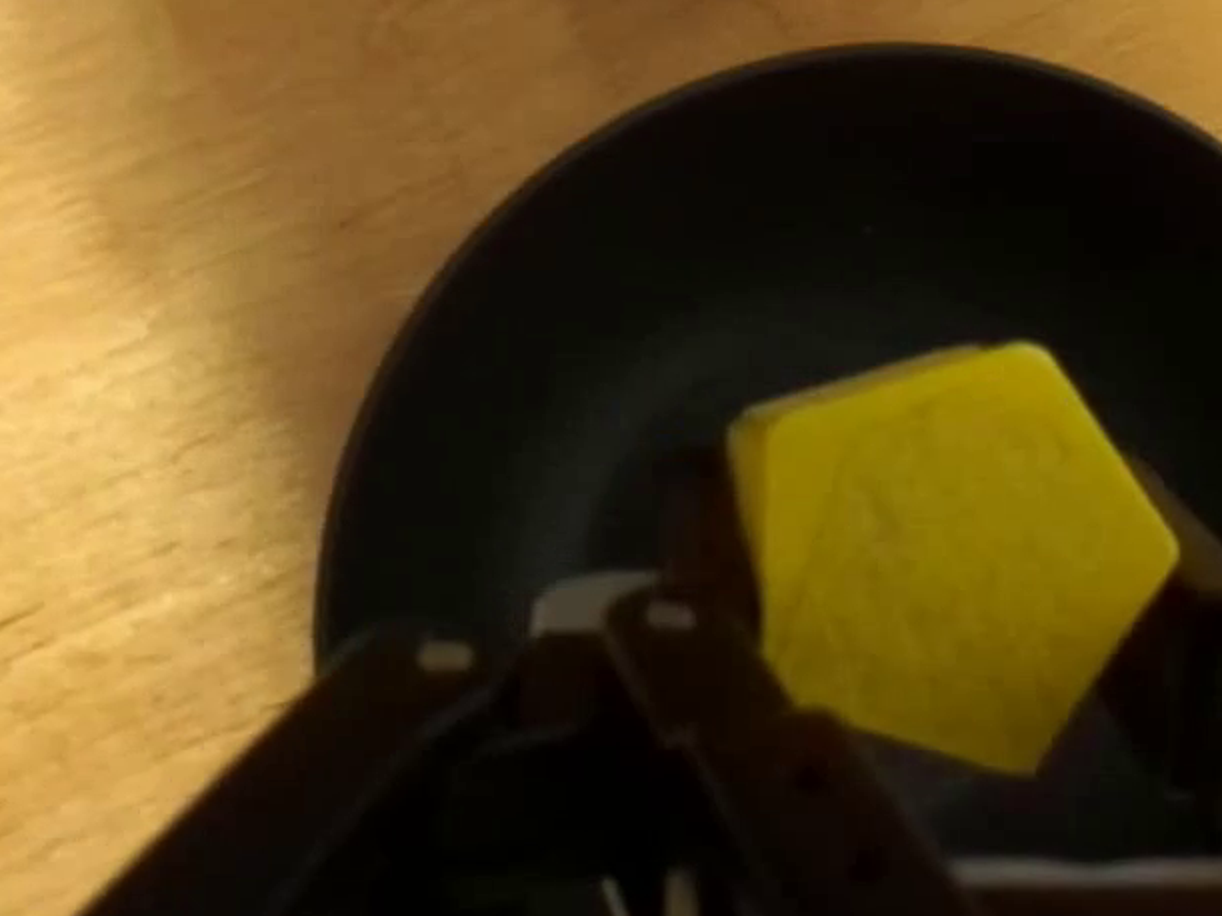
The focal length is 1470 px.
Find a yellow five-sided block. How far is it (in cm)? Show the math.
Pixel: (963, 555)
Edge pixels: (760, 602), (1170, 529)
Span in pixels = √((1170 − 760)² + (602 − 529)²) = 416 px
Physical span ≈ 4.0 cm
Distance = focal length × physical span / span in pixels = 1470 × 4.0 / 416 = 14.1 cm
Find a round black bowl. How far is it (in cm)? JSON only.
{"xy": [871, 173], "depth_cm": 23.5}
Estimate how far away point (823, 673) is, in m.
0.141
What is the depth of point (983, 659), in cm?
14.2
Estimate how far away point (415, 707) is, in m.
0.110
